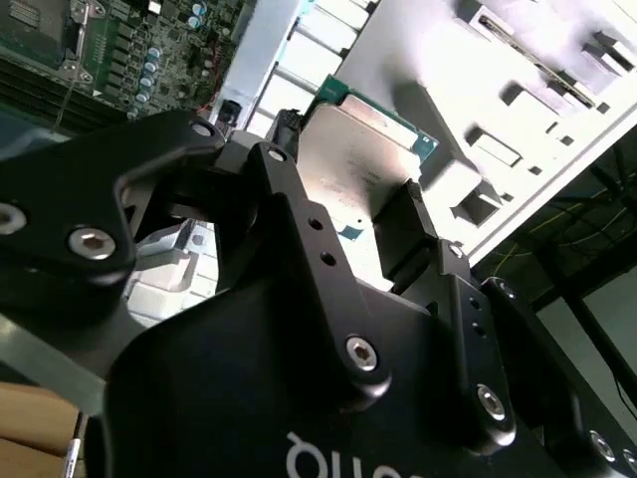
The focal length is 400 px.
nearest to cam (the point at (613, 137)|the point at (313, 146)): the point at (313, 146)
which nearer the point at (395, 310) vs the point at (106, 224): the point at (106, 224)
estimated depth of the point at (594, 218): 1510 mm
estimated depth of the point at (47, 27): 294 mm
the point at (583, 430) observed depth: 87 mm
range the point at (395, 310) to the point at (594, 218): 1770 mm
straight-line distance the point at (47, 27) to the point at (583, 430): 391 mm
